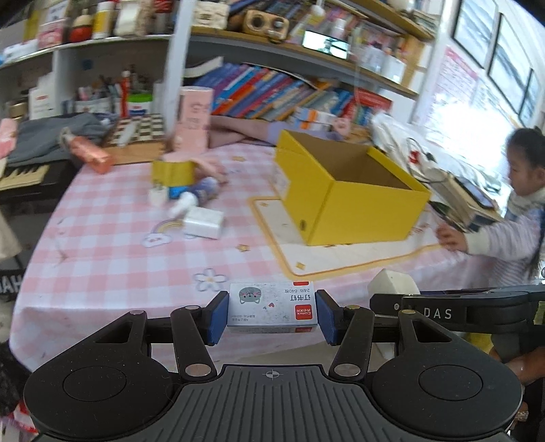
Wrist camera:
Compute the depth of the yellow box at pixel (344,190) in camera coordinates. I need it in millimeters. 338 millimeters
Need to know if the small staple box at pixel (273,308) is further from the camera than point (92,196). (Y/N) N
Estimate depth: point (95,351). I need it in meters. 0.058 meters
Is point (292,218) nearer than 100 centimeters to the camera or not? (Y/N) Y
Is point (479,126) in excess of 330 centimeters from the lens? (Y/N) N
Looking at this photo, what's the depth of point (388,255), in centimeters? 42.3 centimeters
